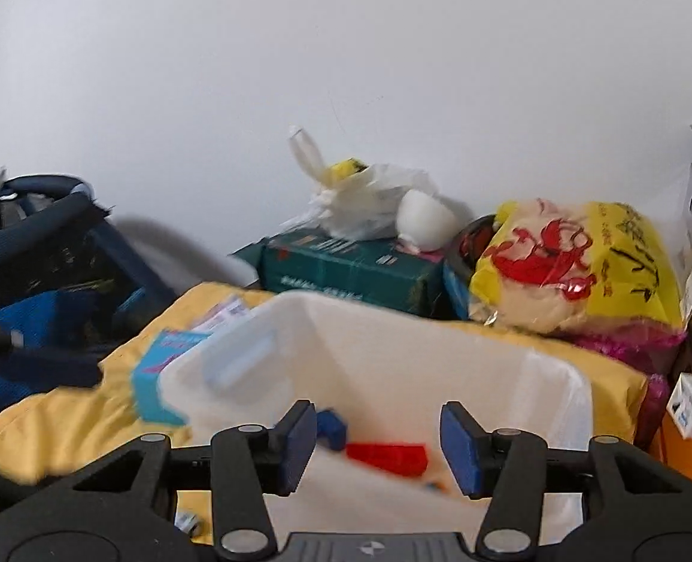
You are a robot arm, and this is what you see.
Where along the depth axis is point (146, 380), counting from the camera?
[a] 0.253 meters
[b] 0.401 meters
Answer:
[b] 0.401 meters
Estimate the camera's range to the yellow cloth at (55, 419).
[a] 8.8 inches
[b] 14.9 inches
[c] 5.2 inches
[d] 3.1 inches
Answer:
[b] 14.9 inches
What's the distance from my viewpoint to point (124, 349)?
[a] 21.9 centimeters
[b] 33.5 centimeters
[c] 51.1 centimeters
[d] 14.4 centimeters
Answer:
[c] 51.1 centimeters
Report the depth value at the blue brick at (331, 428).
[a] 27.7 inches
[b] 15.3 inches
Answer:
[b] 15.3 inches
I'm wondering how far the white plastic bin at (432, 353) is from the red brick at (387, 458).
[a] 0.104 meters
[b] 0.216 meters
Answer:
[a] 0.104 meters
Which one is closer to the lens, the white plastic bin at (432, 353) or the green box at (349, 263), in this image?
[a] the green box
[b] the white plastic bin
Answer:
[b] the white plastic bin
